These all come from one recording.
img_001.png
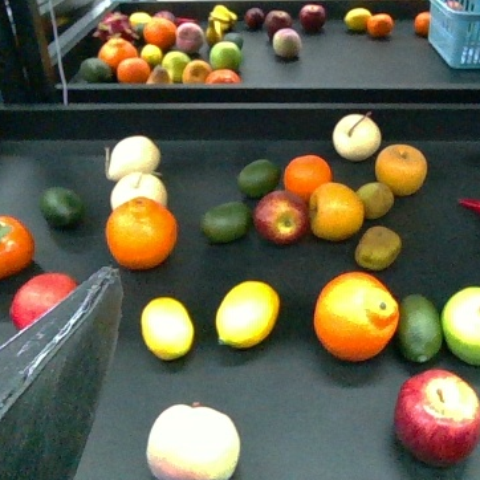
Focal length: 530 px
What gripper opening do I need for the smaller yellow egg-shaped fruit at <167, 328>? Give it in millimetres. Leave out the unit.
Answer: 60
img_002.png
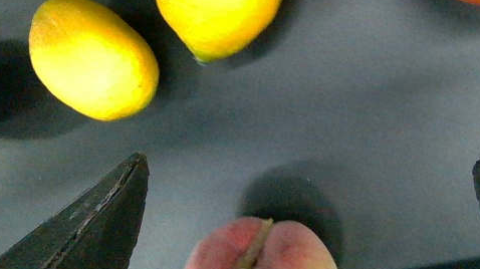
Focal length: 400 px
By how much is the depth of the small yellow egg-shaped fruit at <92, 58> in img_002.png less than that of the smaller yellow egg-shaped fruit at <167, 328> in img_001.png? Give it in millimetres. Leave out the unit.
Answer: 385
